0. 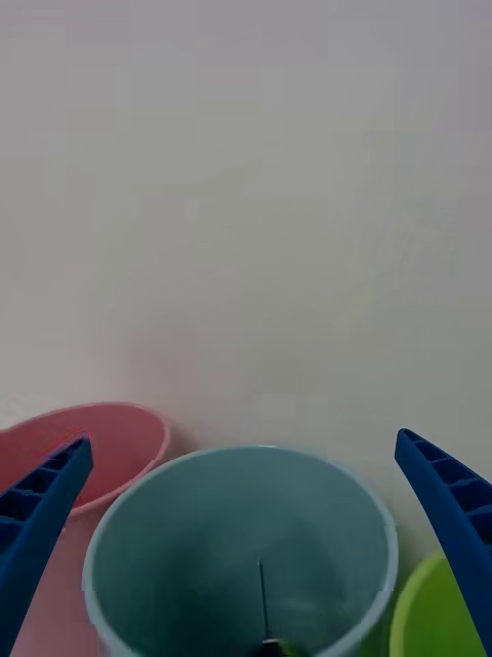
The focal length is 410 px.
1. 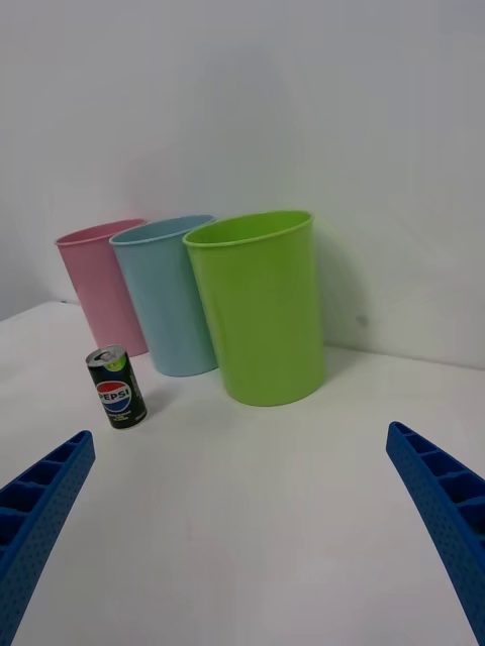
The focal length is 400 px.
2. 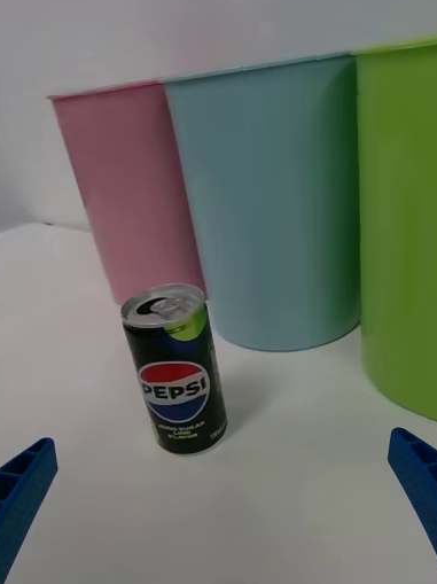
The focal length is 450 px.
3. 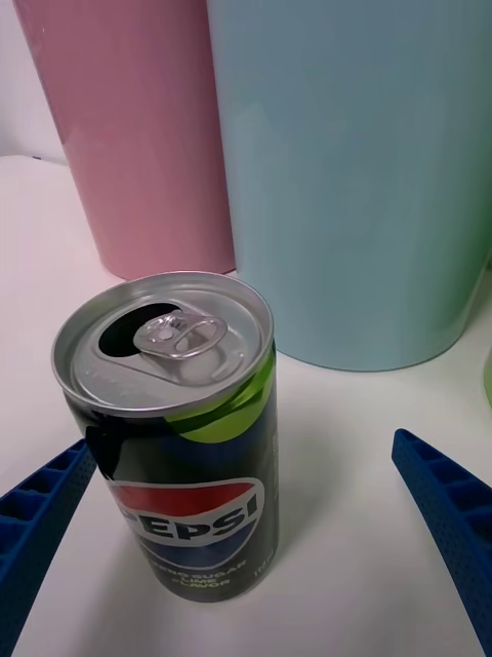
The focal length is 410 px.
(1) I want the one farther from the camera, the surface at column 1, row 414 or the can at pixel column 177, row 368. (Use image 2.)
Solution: the surface at column 1, row 414
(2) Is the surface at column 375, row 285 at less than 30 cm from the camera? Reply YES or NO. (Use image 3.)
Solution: YES
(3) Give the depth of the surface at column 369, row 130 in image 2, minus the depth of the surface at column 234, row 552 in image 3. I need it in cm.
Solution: 14.1 cm
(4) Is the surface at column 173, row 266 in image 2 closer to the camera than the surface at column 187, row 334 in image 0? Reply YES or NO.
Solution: NO
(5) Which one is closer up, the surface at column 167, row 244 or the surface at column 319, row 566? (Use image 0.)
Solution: the surface at column 319, row 566
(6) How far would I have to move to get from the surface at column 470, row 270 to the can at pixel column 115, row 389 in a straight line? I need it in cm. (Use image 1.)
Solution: 45.7 cm
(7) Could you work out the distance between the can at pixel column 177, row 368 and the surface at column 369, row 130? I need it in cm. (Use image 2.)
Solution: 17.6 cm
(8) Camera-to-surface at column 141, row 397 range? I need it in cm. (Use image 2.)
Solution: 35.9 cm
